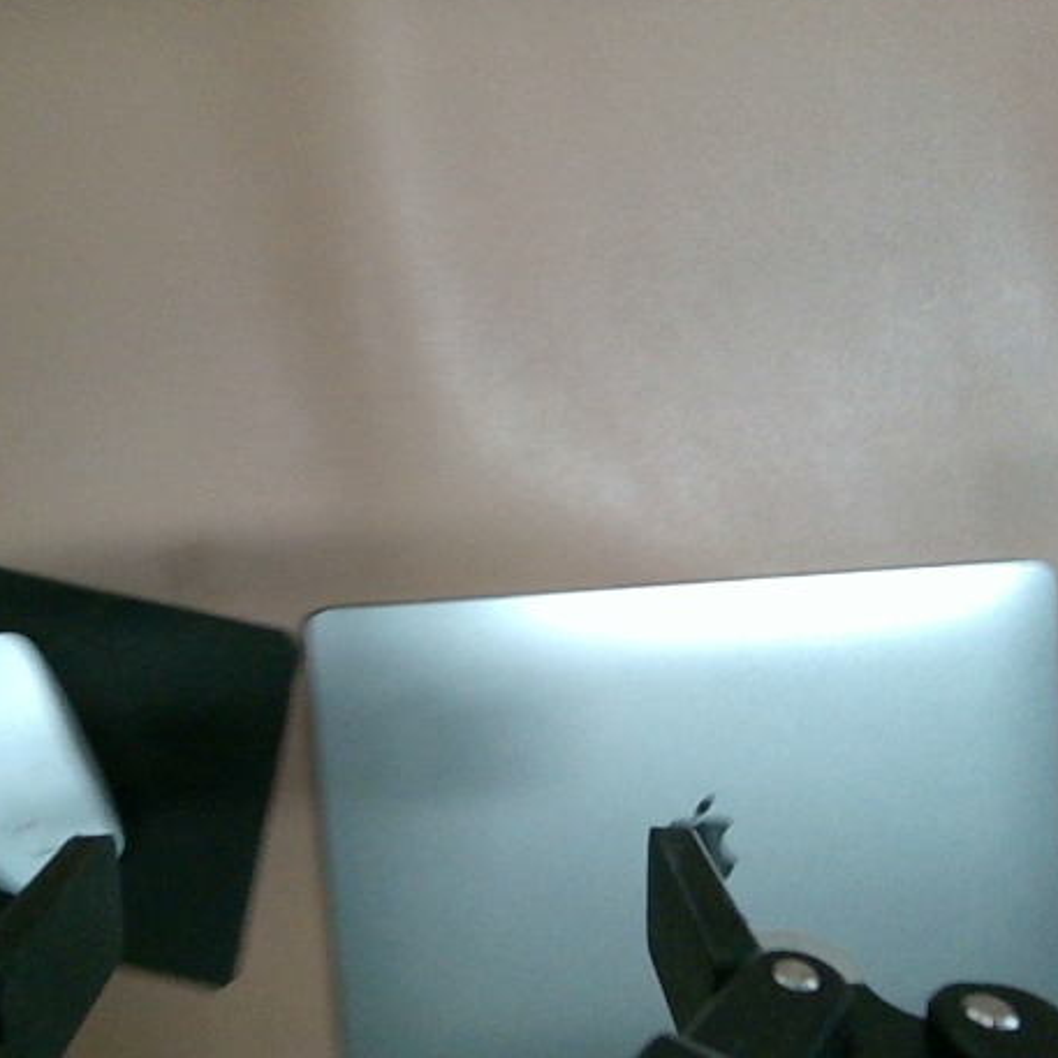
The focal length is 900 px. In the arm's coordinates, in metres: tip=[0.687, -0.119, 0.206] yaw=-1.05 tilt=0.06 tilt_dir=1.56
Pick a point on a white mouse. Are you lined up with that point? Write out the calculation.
White mouse: at (12, 758)
Where the gripper would land: (446, 632)
Gap right in the picture ≈ -0.178 m
Gap up in the picture ≈ -0.047 m
Picture right, in the arm's axes = (cos(yaw), sin(yaw)) = (cos(-1.05), sin(-1.05)) = (0.498, -0.867)
Picture up, in the arm's axes = (-sin(yaw), cos(yaw)) = (0.867, 0.498)
Move = gap right × picture right + gap up × picture up = -0.178 × (0.498, -0.867) + (-0.047) × (0.867, 0.498) = (-0.129, 0.131) m
Target = tip + move = (0.687, -0.119) + (-0.129, 0.131) = (0.558, 0.012) m
Distance to move = √((-0.129)² + 0.131²) = 0.184 m
Lined up (within 0.02 m)? 0.184 ≥ 0.02, so no
